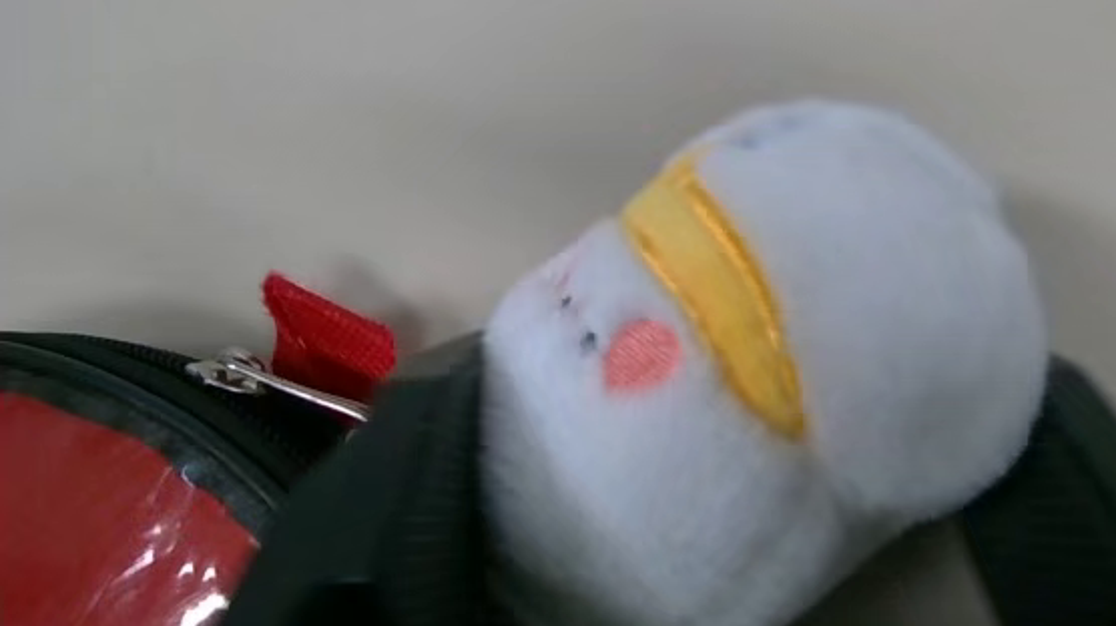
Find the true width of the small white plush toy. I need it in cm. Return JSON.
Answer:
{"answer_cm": 4.1}
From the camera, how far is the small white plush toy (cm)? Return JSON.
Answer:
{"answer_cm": 6.8}
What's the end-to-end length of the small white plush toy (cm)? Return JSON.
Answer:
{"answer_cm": 6.0}
